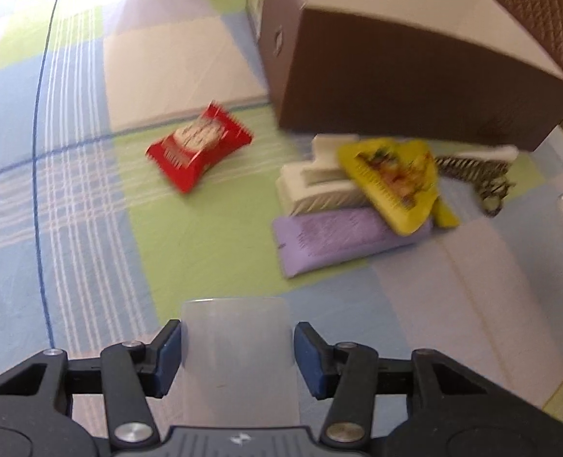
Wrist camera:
[request] How far off is the purple pouch near <340, 237> from whoever took this picture?
[reply] 0.241 meters from the camera.
[request] Depth of point <484, 35> from the viewer?
[reply] Roughly 0.417 meters.
[request] Of the two, point <273, 64> and the yellow packet near <394, 178>, which one is farther back?
[reply] Point <273, 64> lies farther out.
[request] Say the depth of the red snack packet near <200, 149>.
[reply] That's 0.251 meters.
